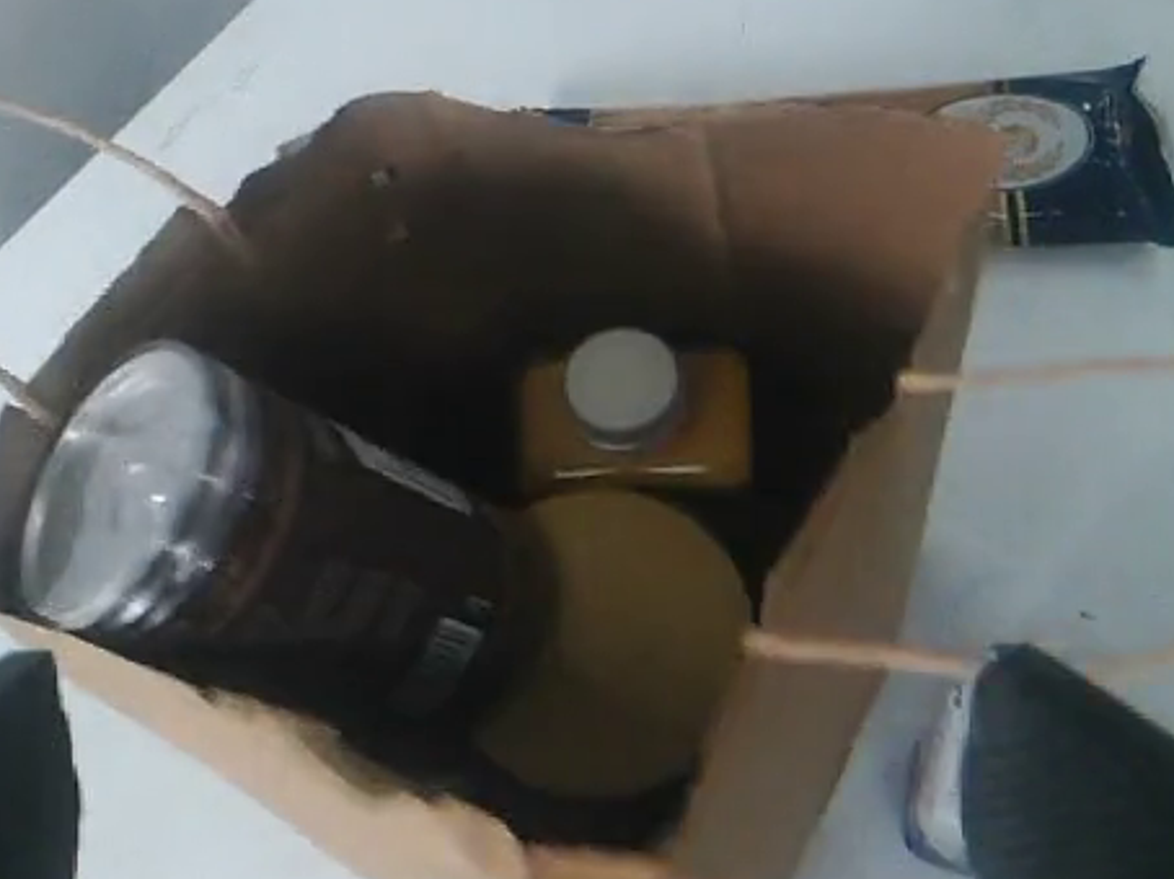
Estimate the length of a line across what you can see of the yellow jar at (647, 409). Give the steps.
True size ≈ 7.5 cm
Opposite edges: (521, 414), (748, 405)
Size in the image = sqrt((748 - 521)^2 + (414 - 405)^2) = 227 px
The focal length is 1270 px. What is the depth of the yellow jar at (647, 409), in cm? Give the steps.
Depth = focal length * true size / size in the image = 1270 * 7.5 / 227 = 42.0 cm
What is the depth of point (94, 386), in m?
0.321
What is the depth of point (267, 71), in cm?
72.5
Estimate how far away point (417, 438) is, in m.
0.448
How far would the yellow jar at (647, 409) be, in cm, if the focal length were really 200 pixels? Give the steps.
Depth = focal length * true size / size in the image = 200 * 7.5 / 227 = 6.6 cm
